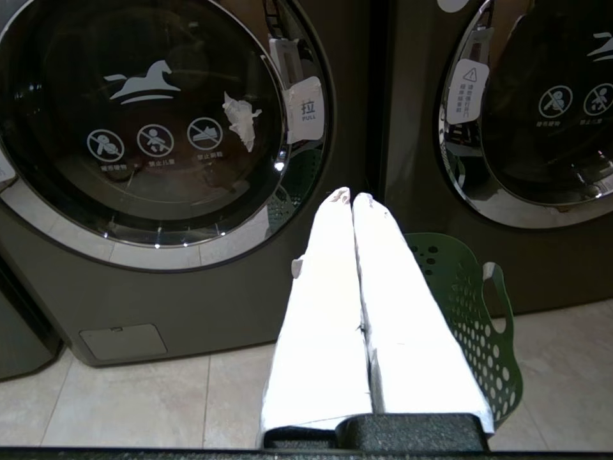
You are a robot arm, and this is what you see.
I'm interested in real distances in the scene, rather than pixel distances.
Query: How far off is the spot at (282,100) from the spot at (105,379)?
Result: About 75.1 centimeters, straight-line.
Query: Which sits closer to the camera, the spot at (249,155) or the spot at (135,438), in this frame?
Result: The closer one is the spot at (249,155).
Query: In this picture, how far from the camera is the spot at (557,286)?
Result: About 95.4 centimeters.
